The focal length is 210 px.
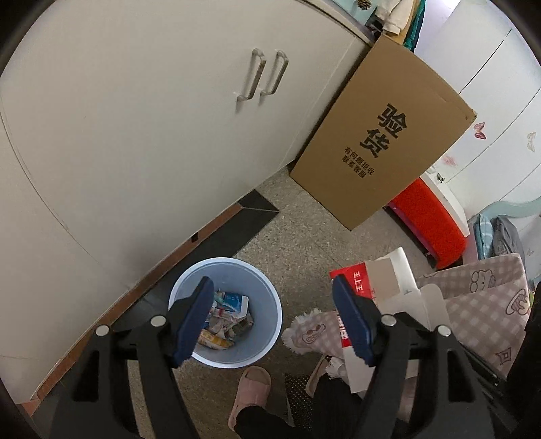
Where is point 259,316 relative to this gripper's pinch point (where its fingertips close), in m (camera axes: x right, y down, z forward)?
(-0.033, 0.210, 0.394)

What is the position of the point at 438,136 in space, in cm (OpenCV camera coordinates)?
(59.0, -31.9, 51.2)

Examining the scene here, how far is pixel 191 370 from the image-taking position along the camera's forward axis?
50.0 centimetres

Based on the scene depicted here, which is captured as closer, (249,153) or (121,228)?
(121,228)

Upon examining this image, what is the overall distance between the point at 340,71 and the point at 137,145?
26.31 inches

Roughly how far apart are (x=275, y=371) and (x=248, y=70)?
2.678 ft

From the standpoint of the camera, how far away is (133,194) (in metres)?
0.28

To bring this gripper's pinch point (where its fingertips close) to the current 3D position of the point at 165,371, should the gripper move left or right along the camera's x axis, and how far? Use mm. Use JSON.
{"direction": "left", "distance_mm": 34}

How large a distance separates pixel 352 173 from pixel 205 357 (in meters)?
0.85

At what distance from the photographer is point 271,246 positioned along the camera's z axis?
0.82 m

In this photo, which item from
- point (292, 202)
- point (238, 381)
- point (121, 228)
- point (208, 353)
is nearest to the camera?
point (121, 228)

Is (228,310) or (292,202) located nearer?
(228,310)

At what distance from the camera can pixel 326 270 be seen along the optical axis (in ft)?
2.81

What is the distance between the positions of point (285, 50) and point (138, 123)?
289mm

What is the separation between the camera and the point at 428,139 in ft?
1.79

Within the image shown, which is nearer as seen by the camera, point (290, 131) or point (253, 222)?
point (290, 131)

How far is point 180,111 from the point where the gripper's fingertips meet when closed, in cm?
26.0

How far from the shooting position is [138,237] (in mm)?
379

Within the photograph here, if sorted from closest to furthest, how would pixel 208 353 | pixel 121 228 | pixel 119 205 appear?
pixel 119 205 → pixel 121 228 → pixel 208 353

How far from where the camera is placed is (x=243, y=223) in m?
0.83

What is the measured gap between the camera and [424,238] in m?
1.12

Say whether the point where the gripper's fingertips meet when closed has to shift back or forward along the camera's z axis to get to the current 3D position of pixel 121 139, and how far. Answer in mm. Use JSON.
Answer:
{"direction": "forward", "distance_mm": 59}

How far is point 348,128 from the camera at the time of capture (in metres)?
0.72

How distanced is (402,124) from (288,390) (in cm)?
99.3

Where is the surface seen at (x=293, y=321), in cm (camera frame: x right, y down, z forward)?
(6.1, 26.8, 53.3)

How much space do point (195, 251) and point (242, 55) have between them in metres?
0.63

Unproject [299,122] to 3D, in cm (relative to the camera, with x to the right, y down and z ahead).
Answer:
(9.6, -36.1, 66.0)
